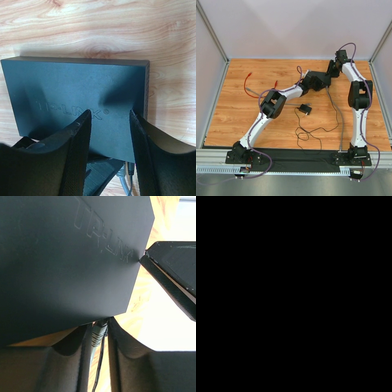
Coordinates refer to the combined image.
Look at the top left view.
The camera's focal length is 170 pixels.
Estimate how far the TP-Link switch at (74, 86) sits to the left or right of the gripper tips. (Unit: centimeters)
left by 3.4 cm

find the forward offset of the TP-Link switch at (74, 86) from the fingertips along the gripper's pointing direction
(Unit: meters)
0.026 m

